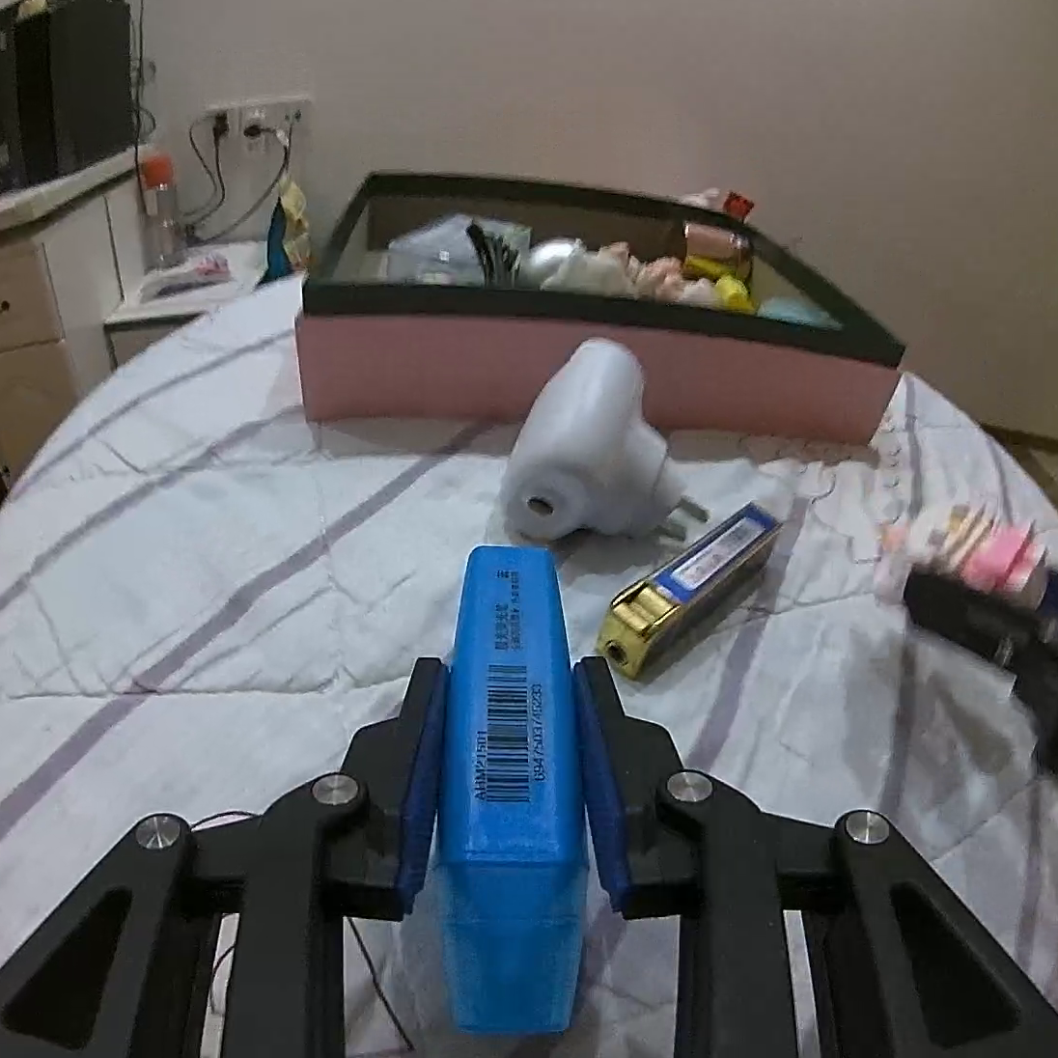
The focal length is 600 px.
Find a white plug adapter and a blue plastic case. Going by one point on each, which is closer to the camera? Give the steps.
White plug adapter: at (585, 463), depth ≈ 16.7 cm
Blue plastic case: at (510, 807), depth ≈ 8.8 cm
Depths: 8.8 < 16.7
Answer: blue plastic case
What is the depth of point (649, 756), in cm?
8.6
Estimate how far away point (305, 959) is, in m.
0.05
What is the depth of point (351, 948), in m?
0.10
